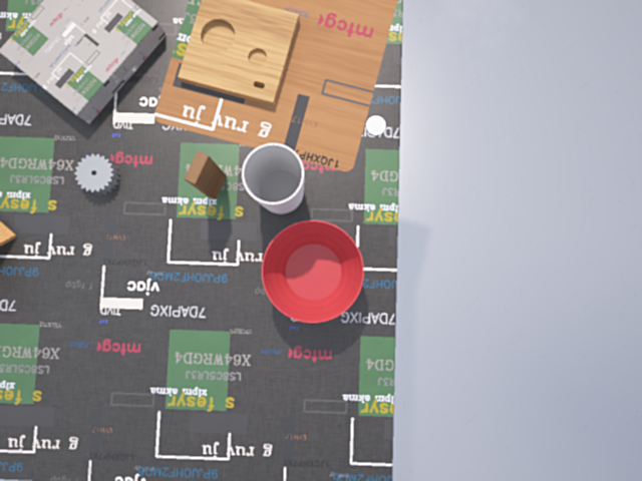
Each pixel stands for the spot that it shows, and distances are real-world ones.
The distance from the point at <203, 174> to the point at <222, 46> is 20 cm.
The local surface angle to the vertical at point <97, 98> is 1°.
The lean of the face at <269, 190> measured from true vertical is 90°.
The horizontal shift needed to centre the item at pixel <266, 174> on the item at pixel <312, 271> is 11 cm.
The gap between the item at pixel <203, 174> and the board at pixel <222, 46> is 10 cm.
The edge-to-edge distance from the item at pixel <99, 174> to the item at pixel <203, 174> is 11 cm.
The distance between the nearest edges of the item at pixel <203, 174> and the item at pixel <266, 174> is 4 cm.
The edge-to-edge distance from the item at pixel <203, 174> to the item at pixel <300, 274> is 9 cm.
